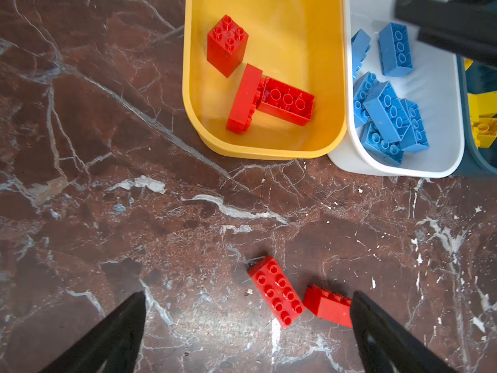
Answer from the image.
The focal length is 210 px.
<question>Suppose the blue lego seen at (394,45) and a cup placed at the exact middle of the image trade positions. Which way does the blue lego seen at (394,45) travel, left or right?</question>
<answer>left</answer>
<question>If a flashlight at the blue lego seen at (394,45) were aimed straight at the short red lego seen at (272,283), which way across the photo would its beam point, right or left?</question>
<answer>left</answer>
